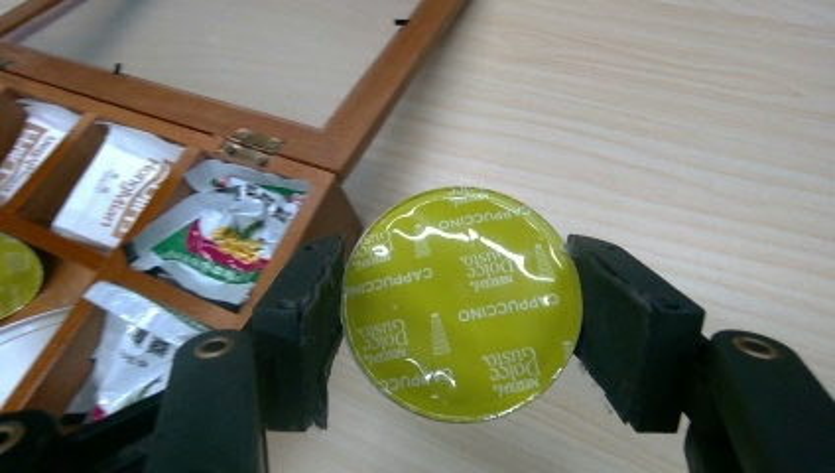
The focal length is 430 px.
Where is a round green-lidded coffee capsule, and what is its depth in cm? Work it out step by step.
Pixel: (461, 300)
Edge pixels: (343, 304), (579, 304)
Apparent size = 579 - 343 = 236 px
Real size: about 4.9 cm
Depth = focal length * real size / apparent size = 430 * 4.9 / 236 = 8.9 cm
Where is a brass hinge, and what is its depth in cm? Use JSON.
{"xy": [253, 146], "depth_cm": 17.9}
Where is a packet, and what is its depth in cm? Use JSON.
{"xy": [50, 121], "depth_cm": 21.8}
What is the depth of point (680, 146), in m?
0.212
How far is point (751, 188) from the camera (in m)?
0.199
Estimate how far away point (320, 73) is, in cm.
26.2
